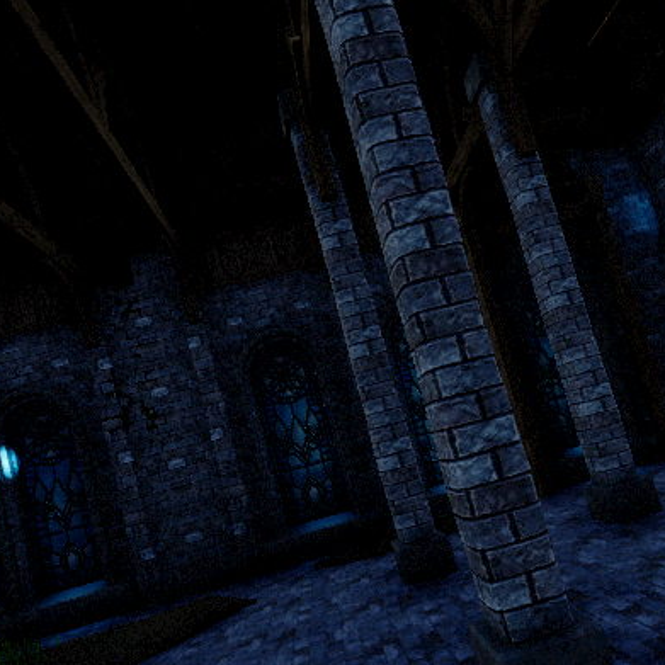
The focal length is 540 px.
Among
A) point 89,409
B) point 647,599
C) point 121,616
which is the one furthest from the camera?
point 89,409

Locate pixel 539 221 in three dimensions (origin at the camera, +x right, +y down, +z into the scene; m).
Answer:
(3.10, -1.60, 8.21)

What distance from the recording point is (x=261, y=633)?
6616 millimetres

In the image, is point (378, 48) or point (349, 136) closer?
point (378, 48)

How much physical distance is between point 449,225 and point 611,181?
10.6 meters

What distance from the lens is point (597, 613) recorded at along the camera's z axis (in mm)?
4503

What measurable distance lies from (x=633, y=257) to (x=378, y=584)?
9.31 metres

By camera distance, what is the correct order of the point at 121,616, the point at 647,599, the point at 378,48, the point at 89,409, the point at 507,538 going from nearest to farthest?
the point at 507,538 → the point at 378,48 → the point at 647,599 → the point at 121,616 → the point at 89,409

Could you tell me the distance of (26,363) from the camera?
11.3 m

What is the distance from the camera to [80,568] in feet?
35.3

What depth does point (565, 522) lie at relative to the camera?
800 centimetres

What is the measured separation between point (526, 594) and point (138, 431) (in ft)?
30.5

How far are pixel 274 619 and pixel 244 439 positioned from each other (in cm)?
442

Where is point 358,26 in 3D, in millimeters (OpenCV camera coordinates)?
(194, -2158, 4171)

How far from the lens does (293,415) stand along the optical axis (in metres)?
11.5

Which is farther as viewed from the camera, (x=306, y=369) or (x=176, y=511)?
(x=306, y=369)

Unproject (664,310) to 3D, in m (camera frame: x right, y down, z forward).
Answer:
(7.37, -0.44, 11.86)

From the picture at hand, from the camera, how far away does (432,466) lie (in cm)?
1136

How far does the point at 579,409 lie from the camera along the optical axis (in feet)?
25.3

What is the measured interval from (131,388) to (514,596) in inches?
374

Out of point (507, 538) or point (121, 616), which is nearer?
point (507, 538)

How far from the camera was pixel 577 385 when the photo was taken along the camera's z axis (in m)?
7.70

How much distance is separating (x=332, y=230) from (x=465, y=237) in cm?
461
